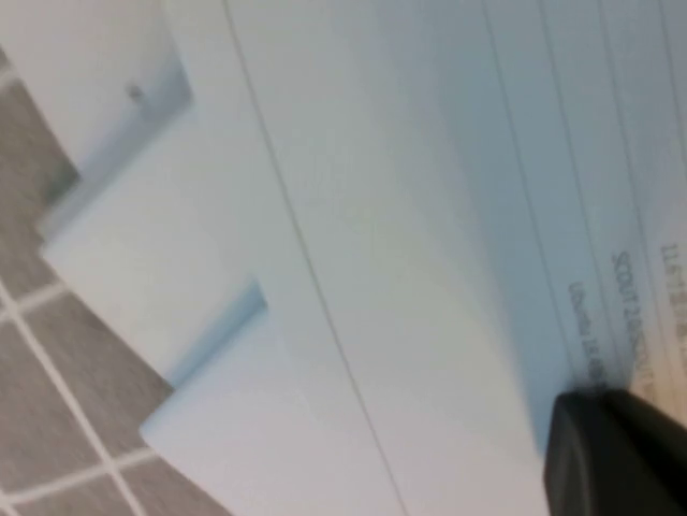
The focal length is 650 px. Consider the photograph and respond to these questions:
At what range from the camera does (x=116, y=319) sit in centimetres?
13.4

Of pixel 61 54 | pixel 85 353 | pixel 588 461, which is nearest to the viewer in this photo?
pixel 588 461

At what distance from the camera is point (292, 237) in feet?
0.362

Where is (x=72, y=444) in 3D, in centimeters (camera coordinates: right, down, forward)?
(-6.7, 4.3, 16.5)

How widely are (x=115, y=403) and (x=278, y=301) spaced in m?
0.062

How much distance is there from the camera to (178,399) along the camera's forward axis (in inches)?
5.36

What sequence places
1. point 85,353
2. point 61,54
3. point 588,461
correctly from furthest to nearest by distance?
point 85,353, point 61,54, point 588,461

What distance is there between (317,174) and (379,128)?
13 mm

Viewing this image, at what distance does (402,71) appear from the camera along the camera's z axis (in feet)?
0.316

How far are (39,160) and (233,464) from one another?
0.074m

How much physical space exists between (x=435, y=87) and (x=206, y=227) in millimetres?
50

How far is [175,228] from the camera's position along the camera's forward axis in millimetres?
123

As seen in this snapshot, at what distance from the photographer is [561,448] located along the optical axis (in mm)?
108

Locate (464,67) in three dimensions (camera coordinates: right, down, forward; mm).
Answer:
(18, -29, 94)

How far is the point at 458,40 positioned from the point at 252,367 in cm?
7.0

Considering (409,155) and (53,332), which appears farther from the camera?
(53,332)

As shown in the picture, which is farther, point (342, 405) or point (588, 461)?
point (342, 405)

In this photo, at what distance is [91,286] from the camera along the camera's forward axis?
13.4 cm

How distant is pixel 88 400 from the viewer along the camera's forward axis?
0.519ft

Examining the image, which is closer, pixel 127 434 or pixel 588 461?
pixel 588 461

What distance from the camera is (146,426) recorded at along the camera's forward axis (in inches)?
5.58

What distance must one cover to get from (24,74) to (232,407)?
0.075 m

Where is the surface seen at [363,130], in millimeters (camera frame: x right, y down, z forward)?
(3, -22, 101)
